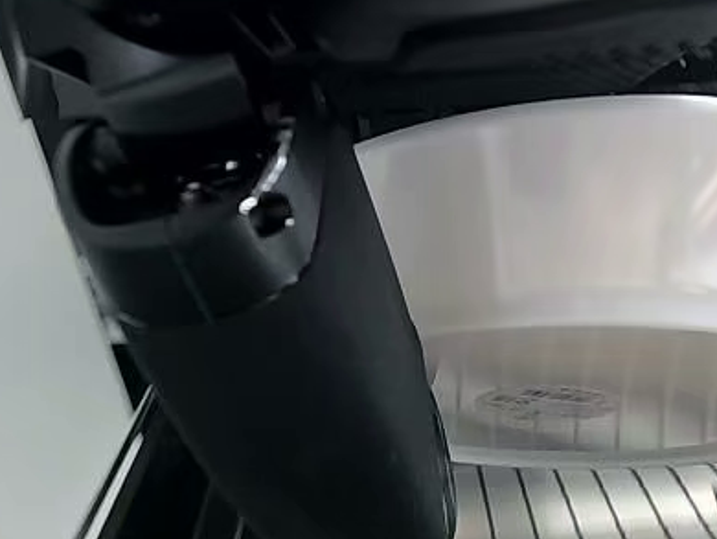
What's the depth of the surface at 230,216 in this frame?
Approx. 2.2 in

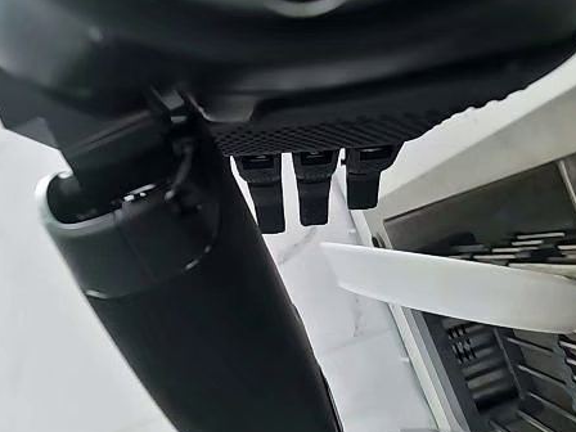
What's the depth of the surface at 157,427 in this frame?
Approx. 20.8 in

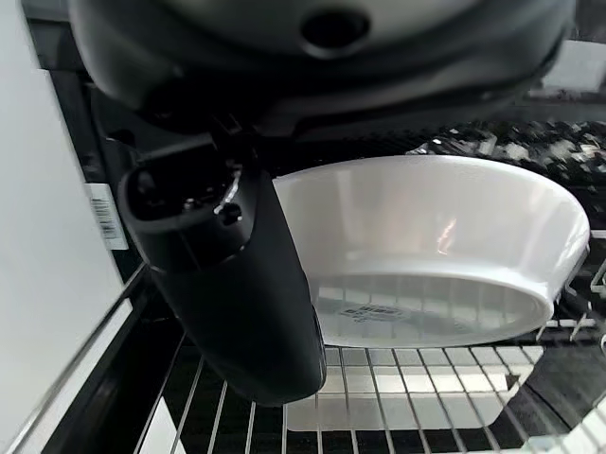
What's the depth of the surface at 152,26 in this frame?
Approx. 1.6 in

